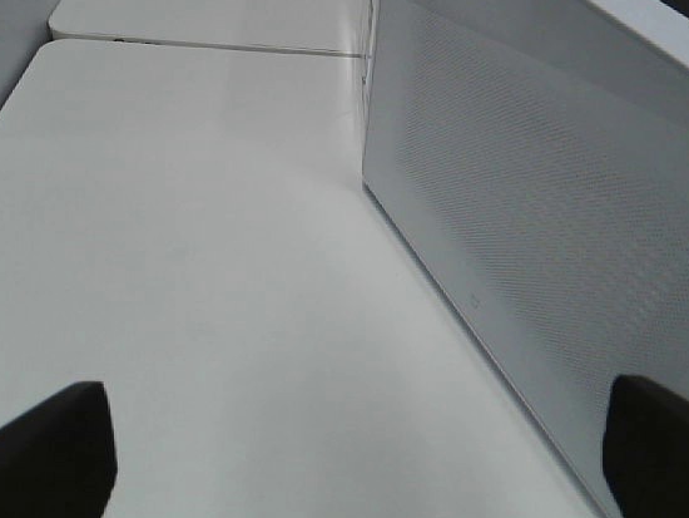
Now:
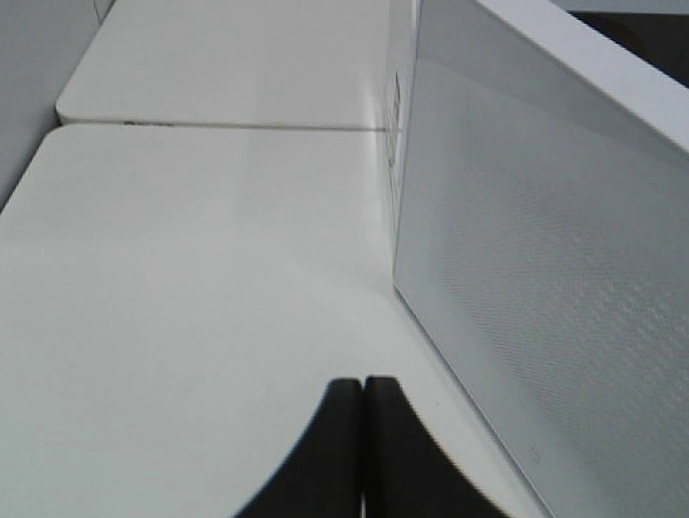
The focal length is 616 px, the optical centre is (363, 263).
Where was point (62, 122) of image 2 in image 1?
[54, 36]
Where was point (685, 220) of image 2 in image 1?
[585, 56]
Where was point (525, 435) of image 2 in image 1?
[468, 291]
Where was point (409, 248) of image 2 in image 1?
[375, 142]
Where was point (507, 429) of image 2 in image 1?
[454, 290]
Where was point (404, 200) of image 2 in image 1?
[372, 95]
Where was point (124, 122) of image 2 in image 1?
[114, 39]
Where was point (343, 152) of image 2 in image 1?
[320, 73]
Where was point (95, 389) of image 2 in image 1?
[93, 256]
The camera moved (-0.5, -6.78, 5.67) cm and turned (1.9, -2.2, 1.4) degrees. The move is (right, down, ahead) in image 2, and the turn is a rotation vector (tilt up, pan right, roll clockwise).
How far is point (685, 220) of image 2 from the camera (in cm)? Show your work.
Same point in image 1: (585, 56)
Lens distortion: small
With the camera's turn undone = (585, 56) rotated by (-1.9, 2.2, -1.4) degrees = (605, 70)
Disparity in y = 70 - 220 = -150 px
Pixels from centre = 70 - 263 = -193 px
Depth = (focal length * move down - pixels from centre * move ahead) / disparity = (616 * (-6.78) - (-193) * 5.67) / (-150) = (-4176.48 - (-1094.31)) / (-150) = -3082.17 / (-150) = 20.5 cm
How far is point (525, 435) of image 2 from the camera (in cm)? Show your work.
Same point in image 1: (468, 291)
Lens distortion: small
With the camera's turn undone = (468, 291) rotated by (-1.9, 2.2, -1.4) degrees = (494, 309)
Disparity in y = 309 - 435 = -126 px
Pixels from centre = 309 - 263 = 46 px
Depth = (focal length * move down - pixels from centre * move ahead) / disparity = (616 * (-6.78) - 46 * 5.67) / (-126) = (-4176.48 - 260.82) / (-126) = -4437.3 / (-126) = 35.2 cm
